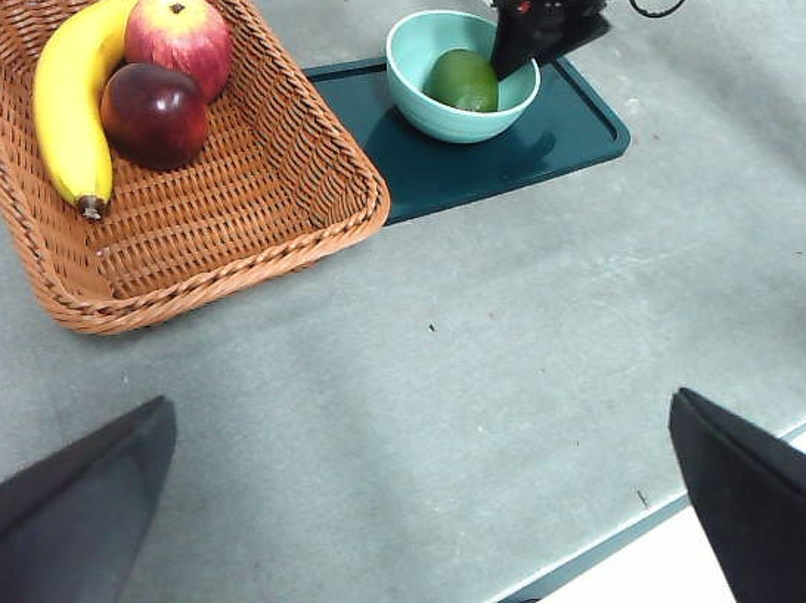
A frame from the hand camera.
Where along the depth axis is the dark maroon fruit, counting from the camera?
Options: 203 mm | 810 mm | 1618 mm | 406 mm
406 mm
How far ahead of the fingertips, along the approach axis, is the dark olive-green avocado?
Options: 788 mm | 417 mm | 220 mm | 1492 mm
417 mm
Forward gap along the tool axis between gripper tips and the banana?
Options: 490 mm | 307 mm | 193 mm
307 mm
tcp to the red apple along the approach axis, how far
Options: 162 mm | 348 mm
348 mm
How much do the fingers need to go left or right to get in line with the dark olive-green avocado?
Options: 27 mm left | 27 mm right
27 mm right
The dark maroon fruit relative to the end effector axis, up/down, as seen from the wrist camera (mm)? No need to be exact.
5 mm up
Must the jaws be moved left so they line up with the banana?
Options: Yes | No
Yes
